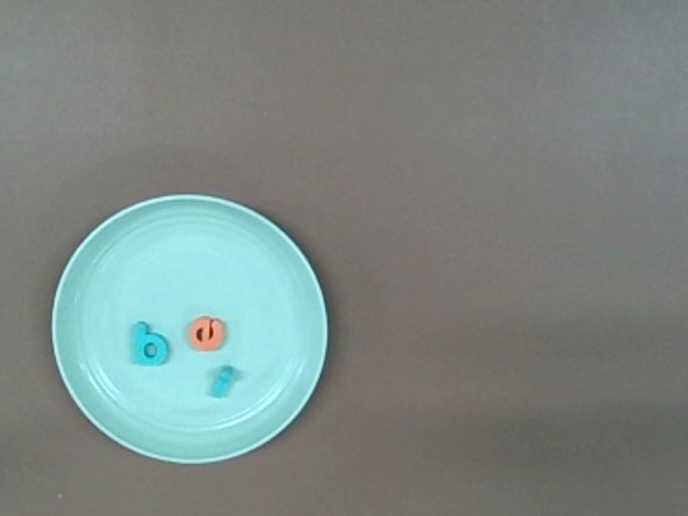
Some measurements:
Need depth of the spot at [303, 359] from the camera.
20.8 in
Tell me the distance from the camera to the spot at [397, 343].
21.6 in
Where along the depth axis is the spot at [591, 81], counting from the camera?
21.2 in
